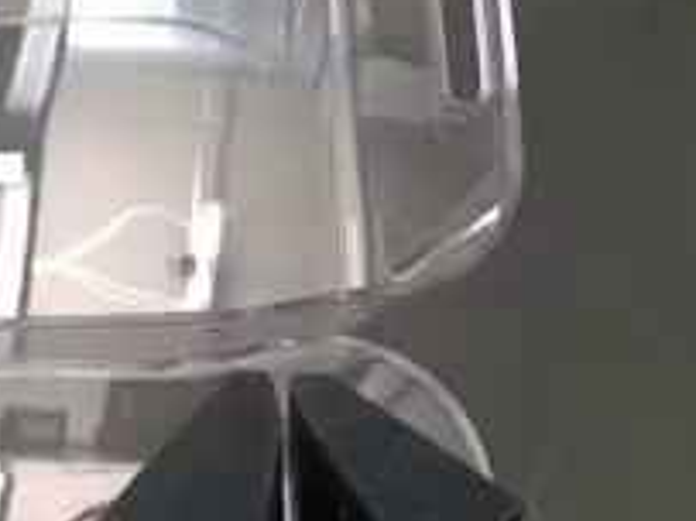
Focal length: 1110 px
Q1. How much is the distance from the spot at (526, 402) to the spot at (108, 289), in centimeters? Answer in JSON.
A1. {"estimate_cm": 12.1}

Q2. Estimate the camera's range to the spot at (684, 255). Give it in centimeters. Answer in JSON.
A2. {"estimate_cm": 34.3}

Q3. How far from the spot at (77, 251) is the spot at (269, 200), in centimeters? Answer in JSON.
A3. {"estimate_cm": 5.8}

Q4. Please give distance of the spot at (684, 255) from the spot at (584, 426). Give it in centimeters. Answer in JSON.
A4. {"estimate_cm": 6.2}

